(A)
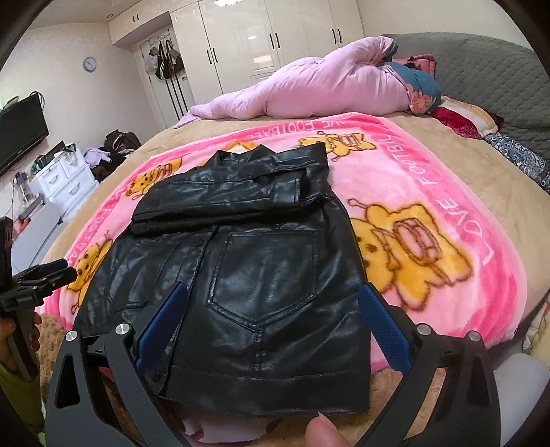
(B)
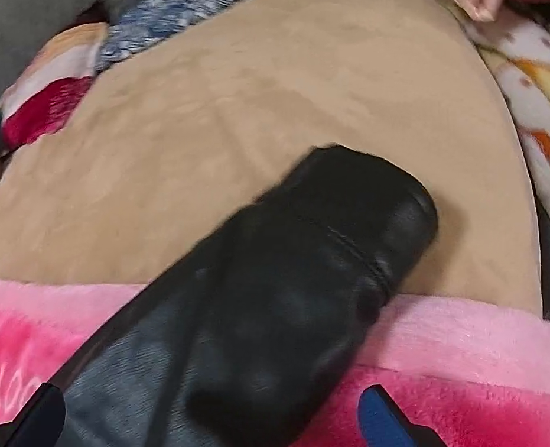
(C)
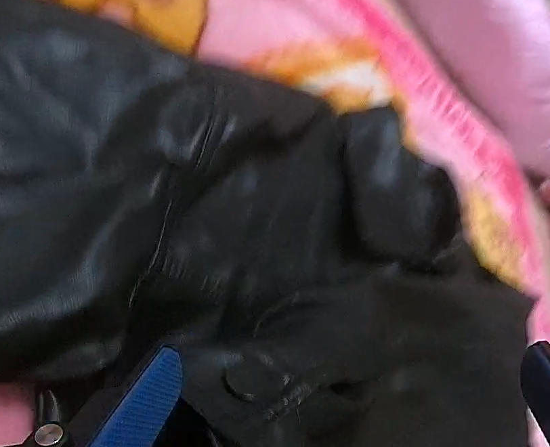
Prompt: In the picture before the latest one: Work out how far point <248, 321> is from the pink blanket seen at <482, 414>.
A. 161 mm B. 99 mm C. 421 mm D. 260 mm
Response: B

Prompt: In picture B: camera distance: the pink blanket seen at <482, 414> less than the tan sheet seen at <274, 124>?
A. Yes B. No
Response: A

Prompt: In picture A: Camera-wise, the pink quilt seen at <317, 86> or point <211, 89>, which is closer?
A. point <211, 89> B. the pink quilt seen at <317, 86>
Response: B

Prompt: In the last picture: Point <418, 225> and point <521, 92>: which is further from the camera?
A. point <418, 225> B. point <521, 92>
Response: B

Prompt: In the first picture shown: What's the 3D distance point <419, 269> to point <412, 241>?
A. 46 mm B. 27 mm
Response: A

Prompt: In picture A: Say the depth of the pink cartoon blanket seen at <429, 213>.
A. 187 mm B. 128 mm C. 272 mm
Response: C

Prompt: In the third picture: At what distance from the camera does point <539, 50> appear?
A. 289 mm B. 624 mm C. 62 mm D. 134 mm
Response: B

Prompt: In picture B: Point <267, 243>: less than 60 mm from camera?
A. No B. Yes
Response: A

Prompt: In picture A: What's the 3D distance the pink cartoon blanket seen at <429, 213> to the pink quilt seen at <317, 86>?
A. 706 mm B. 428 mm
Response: A

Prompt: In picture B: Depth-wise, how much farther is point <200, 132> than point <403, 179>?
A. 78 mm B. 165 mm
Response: B

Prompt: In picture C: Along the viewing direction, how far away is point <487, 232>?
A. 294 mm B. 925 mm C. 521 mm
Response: C

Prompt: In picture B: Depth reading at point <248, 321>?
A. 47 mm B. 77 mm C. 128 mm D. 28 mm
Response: C

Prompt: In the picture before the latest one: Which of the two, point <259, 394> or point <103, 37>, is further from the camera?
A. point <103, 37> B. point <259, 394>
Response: A

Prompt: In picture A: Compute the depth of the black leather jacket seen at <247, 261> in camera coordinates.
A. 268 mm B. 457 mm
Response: A

